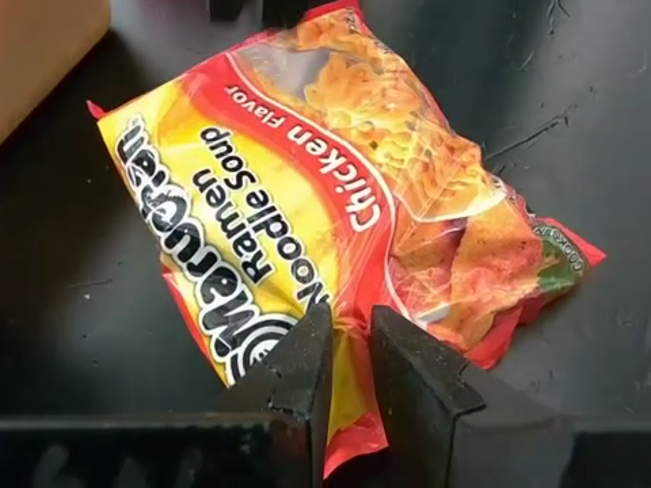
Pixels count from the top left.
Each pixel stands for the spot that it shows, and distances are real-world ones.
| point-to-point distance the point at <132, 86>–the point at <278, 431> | 206 millimeters |
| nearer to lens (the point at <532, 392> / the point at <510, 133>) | the point at <532, 392> |
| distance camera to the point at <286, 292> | 100 millimeters |
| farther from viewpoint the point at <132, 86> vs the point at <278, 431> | the point at <132, 86> |
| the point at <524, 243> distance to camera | 113 millimeters |
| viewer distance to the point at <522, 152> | 151 millimeters |
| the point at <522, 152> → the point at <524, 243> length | 51 millimeters |
